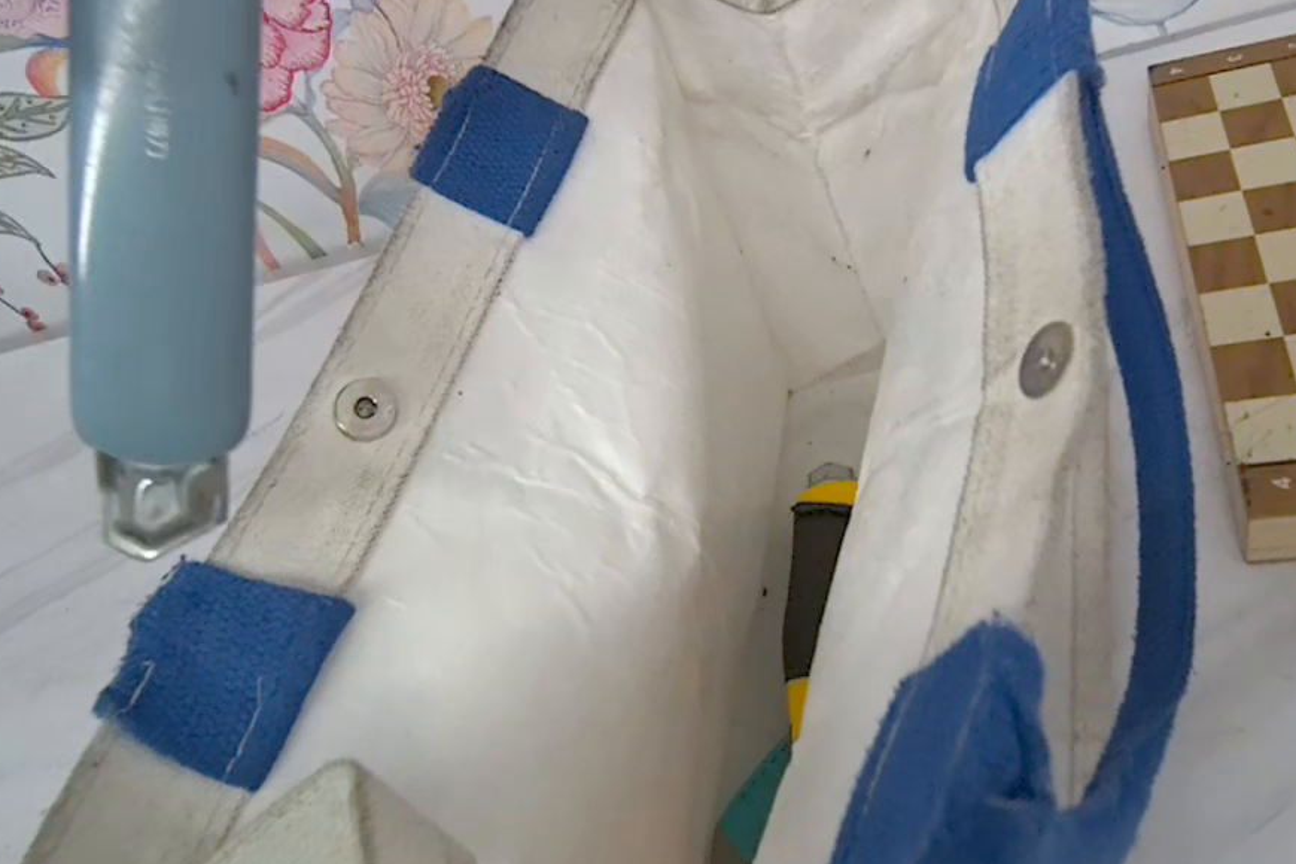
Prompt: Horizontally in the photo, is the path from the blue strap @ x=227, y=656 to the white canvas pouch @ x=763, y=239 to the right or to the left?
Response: right

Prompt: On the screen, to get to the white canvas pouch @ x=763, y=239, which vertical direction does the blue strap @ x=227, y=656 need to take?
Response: up

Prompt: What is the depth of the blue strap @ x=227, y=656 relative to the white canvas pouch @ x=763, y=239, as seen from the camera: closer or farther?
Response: closer

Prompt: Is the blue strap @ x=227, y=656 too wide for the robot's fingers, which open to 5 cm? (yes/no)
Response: no

